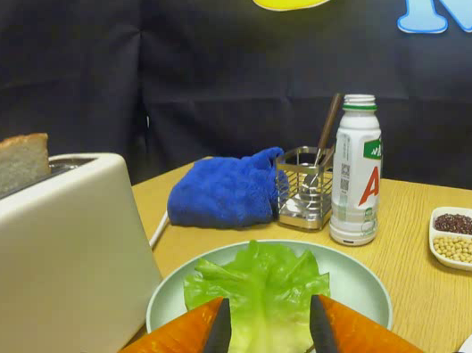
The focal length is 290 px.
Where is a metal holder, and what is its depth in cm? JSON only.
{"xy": [303, 180], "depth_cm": 40.3}
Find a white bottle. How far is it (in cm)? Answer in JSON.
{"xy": [359, 131], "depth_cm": 31.0}
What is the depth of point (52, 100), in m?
0.66
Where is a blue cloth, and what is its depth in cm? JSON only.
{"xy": [224, 195], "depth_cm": 41.0}
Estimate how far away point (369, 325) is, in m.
0.10
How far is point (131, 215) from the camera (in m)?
0.21
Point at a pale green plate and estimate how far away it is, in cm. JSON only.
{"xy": [359, 291], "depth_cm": 24.0}
